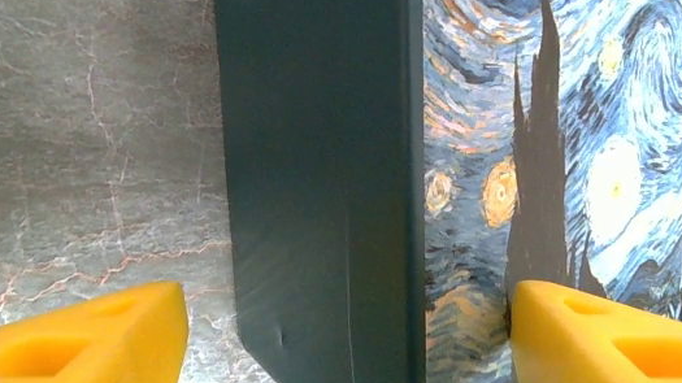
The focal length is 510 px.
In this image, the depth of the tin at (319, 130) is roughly 9 cm.
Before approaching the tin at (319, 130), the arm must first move 0 cm left and 3 cm up.
